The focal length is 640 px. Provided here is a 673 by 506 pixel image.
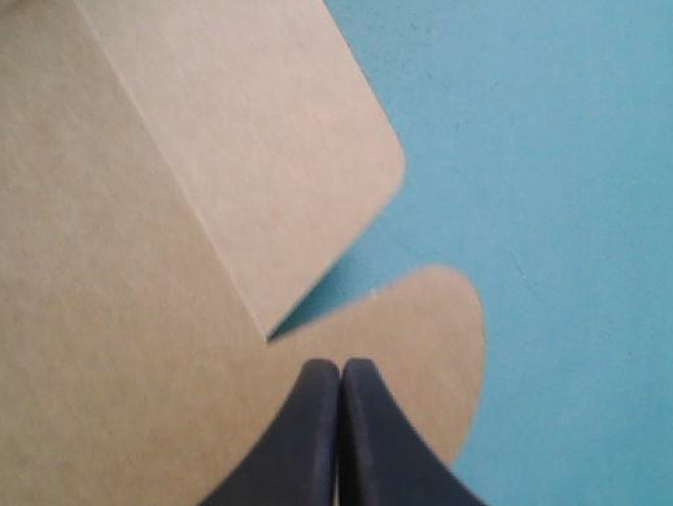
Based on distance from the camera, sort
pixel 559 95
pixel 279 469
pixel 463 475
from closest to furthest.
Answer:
pixel 279 469 → pixel 463 475 → pixel 559 95

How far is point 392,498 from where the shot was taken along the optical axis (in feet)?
0.248

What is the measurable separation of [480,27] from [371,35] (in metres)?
0.079

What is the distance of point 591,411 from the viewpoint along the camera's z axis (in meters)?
0.381

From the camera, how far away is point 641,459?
1.236 ft

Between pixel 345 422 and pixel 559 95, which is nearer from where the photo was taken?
pixel 345 422

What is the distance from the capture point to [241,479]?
80 millimetres

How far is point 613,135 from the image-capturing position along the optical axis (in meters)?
0.439

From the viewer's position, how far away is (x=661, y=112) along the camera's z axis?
0.449m

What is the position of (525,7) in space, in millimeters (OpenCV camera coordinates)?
(136, -177, 460)

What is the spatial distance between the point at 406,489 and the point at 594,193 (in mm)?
387

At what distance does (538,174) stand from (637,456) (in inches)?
7.06

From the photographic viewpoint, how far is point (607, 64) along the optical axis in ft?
1.493

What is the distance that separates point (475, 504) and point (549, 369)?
1.086 ft

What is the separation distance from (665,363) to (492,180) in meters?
0.152

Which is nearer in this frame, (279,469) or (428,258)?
(279,469)

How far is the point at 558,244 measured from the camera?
409 millimetres

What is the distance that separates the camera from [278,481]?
0.079 metres

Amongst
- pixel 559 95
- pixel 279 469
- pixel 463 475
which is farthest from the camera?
pixel 559 95

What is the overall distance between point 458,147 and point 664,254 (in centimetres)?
14.9

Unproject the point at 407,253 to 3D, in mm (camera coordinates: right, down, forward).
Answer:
(44, 0, 395)

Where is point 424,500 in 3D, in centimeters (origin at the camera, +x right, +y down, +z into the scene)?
(1.0, 2.9, 7.6)

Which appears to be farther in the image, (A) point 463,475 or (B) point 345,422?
(A) point 463,475
